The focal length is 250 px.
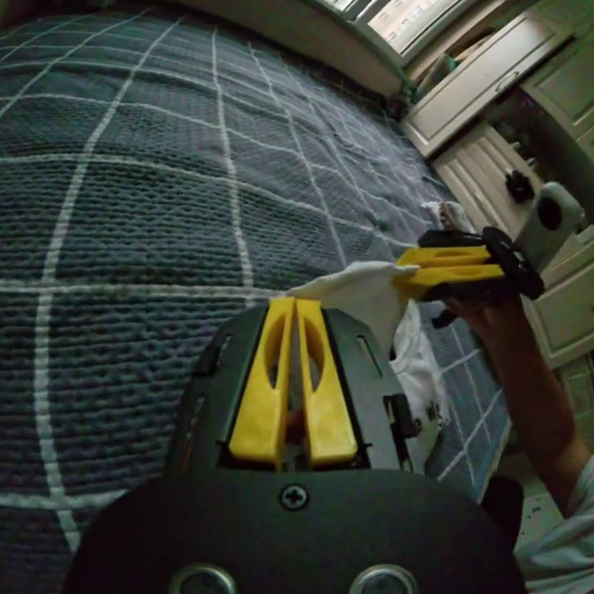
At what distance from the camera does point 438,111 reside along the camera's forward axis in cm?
131.7

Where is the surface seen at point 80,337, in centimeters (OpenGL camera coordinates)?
(-16.6, -3.0, -15.1)

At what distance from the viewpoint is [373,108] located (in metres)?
1.454

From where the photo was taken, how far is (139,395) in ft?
0.523

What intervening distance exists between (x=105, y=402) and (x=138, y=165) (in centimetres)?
25.3

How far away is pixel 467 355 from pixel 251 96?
875mm

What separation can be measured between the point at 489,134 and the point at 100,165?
6.260 feet

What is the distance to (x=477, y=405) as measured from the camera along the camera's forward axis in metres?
0.504

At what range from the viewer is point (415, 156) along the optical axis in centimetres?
136.9

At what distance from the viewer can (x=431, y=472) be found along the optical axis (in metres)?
0.302

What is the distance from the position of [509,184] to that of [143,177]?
1.660m

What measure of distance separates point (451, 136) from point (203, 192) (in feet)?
5.663

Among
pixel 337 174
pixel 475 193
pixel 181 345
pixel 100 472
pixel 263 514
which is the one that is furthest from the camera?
pixel 475 193

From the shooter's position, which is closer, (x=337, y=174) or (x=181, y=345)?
(x=181, y=345)

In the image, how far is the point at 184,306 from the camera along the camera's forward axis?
0.213 meters

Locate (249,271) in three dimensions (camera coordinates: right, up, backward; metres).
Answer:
(-0.052, 0.027, -0.270)

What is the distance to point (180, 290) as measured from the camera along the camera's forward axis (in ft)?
0.708

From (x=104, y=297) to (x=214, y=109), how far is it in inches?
16.51

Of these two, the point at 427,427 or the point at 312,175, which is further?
the point at 312,175

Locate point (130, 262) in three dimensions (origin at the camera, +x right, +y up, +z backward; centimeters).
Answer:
(-14.7, 3.1, -19.6)

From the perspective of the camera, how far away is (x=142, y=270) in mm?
199

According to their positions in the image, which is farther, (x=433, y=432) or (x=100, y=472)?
(x=433, y=432)

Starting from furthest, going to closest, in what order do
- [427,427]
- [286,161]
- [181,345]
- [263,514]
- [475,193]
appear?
[475,193], [286,161], [427,427], [181,345], [263,514]
